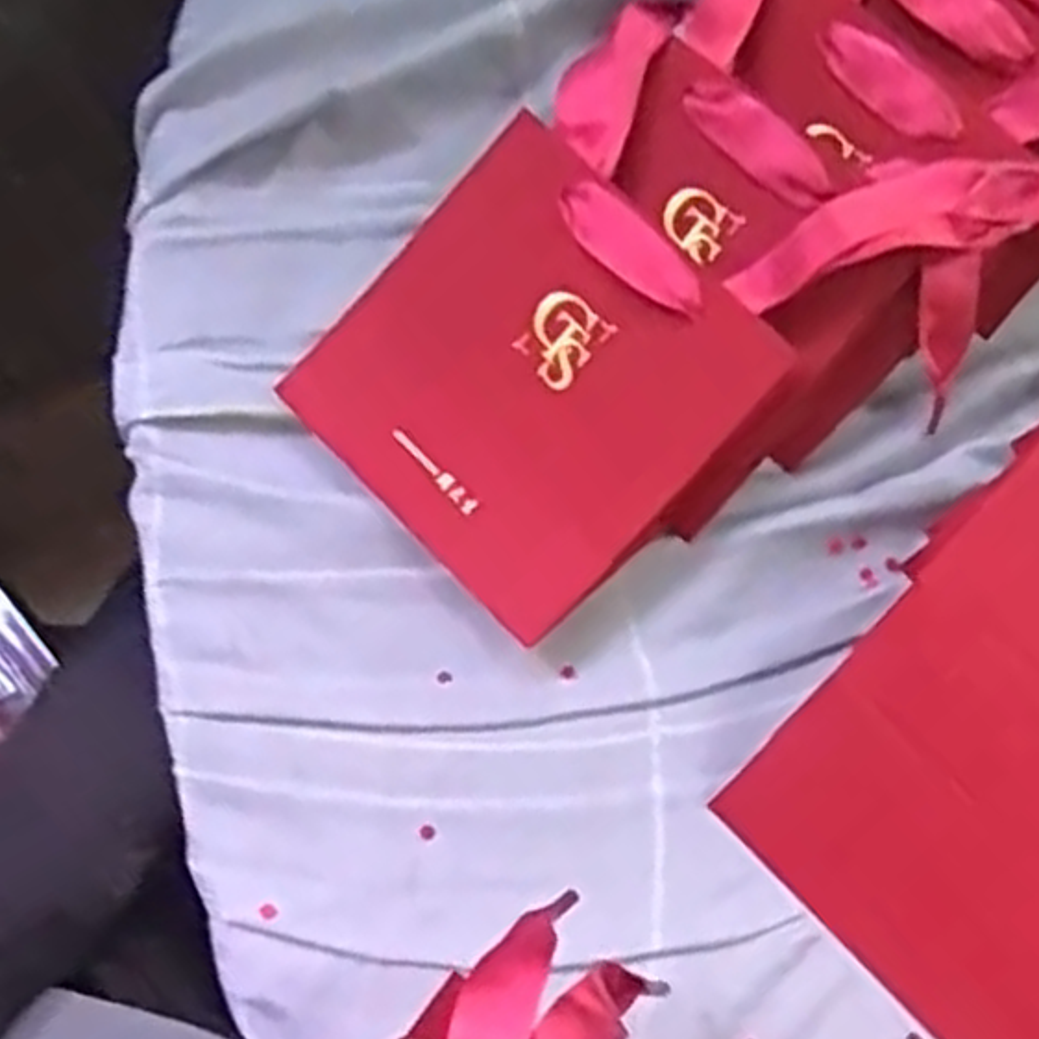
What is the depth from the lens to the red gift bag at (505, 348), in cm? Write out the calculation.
Edges: (725, 291), (458, 581)
Real size across the view: about 14.2 cm
Size in pixels = sqrt((725 - 458)^2 + (581 - 291)^2) = 394 px
Focal length: about 1260 px
Depth = focal length * real size / size in pixels = 1260 * 14.2 / 394 = 45.4 cm
